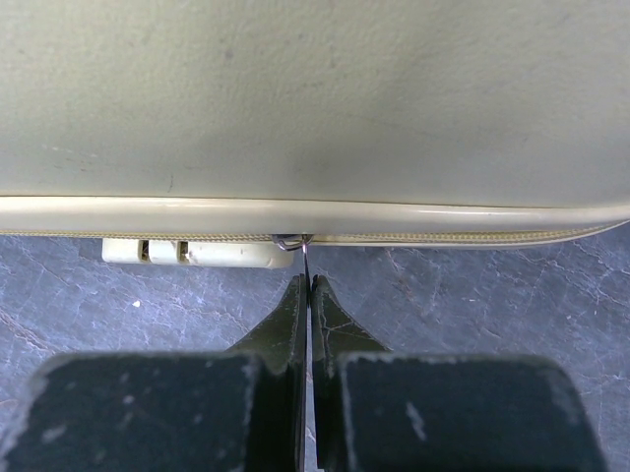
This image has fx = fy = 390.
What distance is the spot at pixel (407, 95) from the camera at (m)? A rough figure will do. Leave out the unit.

0.07

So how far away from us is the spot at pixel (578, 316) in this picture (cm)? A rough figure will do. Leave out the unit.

23

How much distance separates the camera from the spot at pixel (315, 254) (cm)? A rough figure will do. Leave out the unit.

24

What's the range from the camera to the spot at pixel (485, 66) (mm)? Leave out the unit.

62

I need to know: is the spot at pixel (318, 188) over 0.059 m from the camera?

Yes.

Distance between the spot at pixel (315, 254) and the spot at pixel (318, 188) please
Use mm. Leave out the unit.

145

